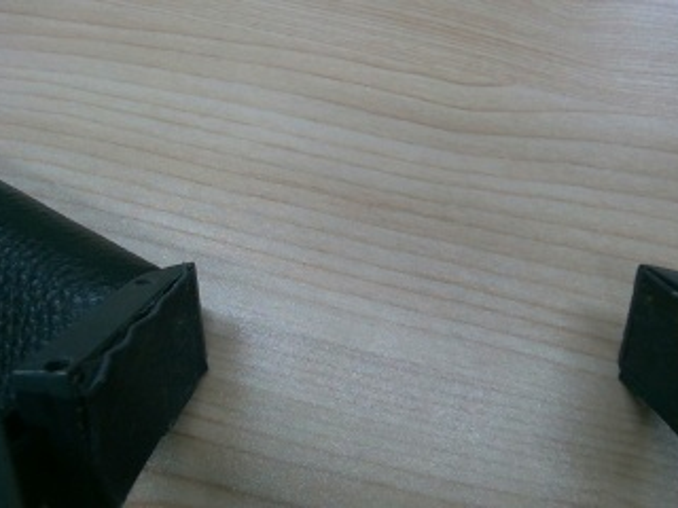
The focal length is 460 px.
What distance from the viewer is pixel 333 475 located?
0.286ft

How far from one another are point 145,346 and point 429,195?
0.074m

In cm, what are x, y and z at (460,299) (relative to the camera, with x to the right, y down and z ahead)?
(2.7, 1.0, 10.2)

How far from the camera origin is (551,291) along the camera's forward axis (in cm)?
10.1

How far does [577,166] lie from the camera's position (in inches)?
4.56

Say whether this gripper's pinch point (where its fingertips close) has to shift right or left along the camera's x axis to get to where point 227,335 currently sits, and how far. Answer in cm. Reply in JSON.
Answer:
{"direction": "left", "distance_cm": 4.0}

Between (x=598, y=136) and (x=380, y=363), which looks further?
(x=598, y=136)

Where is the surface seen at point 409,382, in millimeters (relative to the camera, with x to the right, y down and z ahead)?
(15, 26, 94)

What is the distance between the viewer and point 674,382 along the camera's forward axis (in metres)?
0.071

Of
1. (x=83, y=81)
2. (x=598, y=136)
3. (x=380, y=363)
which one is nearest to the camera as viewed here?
(x=380, y=363)

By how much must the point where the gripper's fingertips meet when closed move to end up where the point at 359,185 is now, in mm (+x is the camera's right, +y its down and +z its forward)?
(-11, -24, 6)

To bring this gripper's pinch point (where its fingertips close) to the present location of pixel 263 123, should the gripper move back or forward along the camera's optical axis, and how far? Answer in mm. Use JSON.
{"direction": "forward", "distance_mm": 18}

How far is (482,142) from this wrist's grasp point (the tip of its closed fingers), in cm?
4.4

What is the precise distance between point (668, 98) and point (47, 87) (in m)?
0.181

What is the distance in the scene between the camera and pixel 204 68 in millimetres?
142

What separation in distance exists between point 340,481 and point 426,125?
9.1 centimetres

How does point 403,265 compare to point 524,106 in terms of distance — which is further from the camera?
point 524,106

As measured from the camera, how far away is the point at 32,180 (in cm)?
12.6

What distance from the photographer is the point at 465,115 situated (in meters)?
0.126

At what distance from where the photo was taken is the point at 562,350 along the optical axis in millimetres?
94

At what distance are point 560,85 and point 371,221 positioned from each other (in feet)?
0.235

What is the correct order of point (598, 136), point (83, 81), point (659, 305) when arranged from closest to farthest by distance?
point (659, 305), point (598, 136), point (83, 81)

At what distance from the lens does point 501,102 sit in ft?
0.419

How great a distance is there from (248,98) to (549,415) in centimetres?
11.3

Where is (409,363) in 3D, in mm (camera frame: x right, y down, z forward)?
(15, 23, 96)

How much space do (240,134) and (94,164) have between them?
0.039m

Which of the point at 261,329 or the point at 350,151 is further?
the point at 350,151
